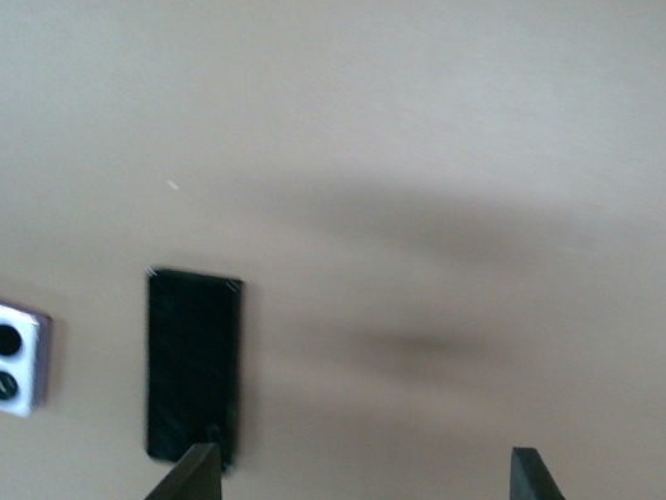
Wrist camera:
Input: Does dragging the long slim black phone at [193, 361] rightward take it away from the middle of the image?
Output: no
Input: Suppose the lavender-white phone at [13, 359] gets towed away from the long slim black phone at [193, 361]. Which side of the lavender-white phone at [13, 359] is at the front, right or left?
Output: left
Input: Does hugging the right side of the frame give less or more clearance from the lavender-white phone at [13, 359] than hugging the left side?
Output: more
